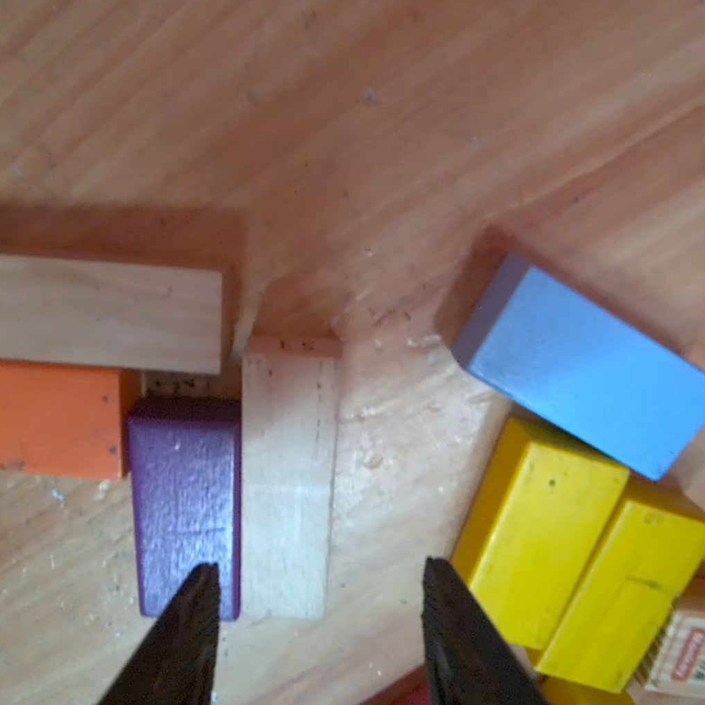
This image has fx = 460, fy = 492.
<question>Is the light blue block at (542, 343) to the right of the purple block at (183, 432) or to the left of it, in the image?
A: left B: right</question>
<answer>B</answer>
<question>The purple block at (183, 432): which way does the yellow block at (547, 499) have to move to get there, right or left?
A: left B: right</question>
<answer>A</answer>
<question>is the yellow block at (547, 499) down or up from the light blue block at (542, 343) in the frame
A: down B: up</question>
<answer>A</answer>
